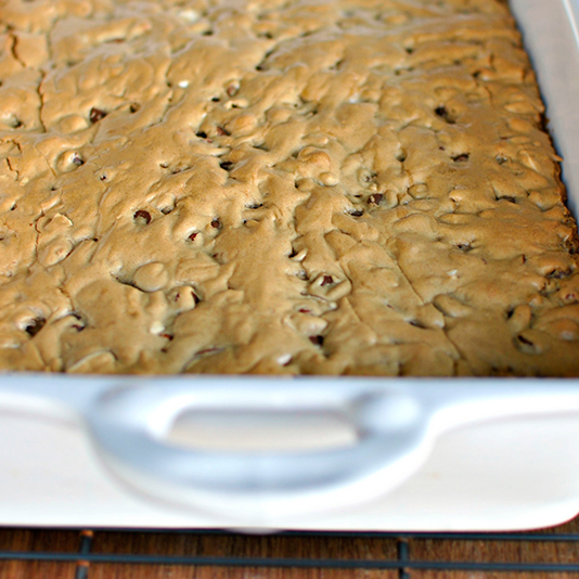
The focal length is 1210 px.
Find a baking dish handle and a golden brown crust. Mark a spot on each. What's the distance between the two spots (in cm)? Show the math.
Baking dish handle: at (257, 471), depth ≈ 32.6 cm
Golden brown crust: at (255, 169), depth ≈ 44.4 cm
Difference across the image ≈ 8.7 cm
Depth difference = 44.4 − 32.6 = 11.8 cm
Straight-line distance = √(difference across the image² + depth difference²) = √(8.7² + 11.8²) = 14.7 cm
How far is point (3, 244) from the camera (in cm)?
42.8
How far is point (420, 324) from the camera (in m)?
0.401
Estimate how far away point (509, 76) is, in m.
0.493
